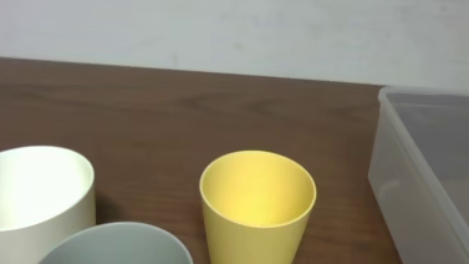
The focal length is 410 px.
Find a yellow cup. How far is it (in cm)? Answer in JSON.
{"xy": [258, 188], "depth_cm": 30.2}
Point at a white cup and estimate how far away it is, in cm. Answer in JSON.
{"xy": [18, 202], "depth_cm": 26.7}
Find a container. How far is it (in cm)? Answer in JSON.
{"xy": [465, 163], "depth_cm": 43.2}
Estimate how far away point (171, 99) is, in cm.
51.5
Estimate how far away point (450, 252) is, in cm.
24.5
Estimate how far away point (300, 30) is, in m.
0.571
